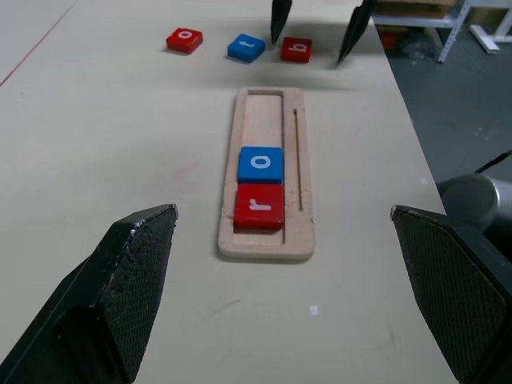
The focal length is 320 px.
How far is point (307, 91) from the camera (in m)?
0.291
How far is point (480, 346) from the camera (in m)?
0.063
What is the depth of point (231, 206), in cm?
20.5
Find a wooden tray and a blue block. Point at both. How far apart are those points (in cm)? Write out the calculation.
Wooden tray: pixel (269, 119), depth: about 26.1 cm
Blue block: pixel (260, 164), depth: about 22.1 cm
Gap across the image: about 4.2 cm
Depth gap = 26.1 - 22.1 = 4.0 cm
Straight-line distance = sqrt(gap across the image^2 + depth gap^2) = sqrt(4.2^2 + 4.0^2) = 5.8 cm
